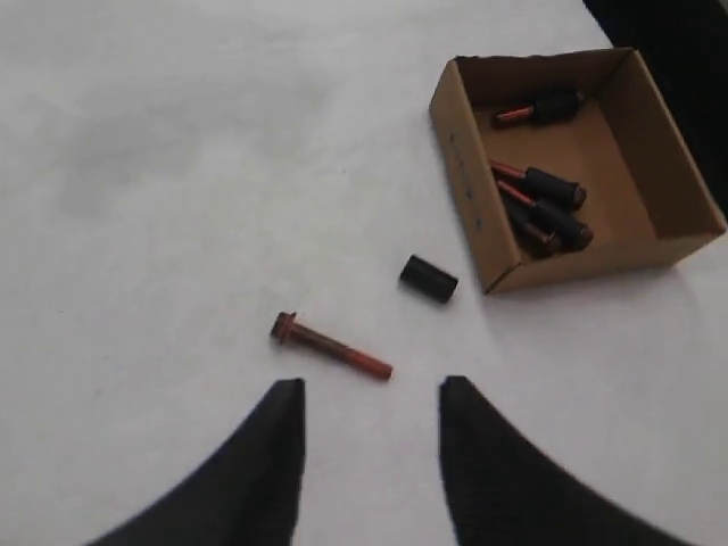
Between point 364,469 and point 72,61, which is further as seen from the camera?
point 72,61

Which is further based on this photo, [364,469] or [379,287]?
[379,287]

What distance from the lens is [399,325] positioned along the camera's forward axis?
346mm

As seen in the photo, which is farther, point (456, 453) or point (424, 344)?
point (424, 344)

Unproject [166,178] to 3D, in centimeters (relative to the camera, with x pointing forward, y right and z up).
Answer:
(36.3, -13.0, 4.7)

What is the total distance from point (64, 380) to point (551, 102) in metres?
0.368

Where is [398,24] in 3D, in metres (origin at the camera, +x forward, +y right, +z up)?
(0.446, 0.024, 0.179)

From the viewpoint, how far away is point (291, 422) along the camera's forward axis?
0.337ft

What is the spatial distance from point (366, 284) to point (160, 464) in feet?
0.499

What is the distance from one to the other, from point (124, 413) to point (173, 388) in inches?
1.06

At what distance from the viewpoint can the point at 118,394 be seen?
30.5 cm

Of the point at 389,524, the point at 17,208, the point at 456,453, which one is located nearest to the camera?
the point at 456,453

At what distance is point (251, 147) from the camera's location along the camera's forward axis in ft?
1.253

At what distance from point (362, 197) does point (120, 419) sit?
196 millimetres

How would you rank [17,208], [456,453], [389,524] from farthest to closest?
[17,208] → [389,524] → [456,453]

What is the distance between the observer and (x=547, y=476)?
0.080 meters

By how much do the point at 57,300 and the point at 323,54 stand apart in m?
0.249

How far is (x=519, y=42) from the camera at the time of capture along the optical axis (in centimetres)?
45.8

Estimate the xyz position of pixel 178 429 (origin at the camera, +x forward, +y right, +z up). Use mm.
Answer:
(303, -102, -96)

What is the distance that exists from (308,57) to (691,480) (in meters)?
0.376

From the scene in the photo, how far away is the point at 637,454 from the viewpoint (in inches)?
13.23

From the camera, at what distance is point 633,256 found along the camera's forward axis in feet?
1.164

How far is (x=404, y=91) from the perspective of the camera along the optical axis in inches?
16.56
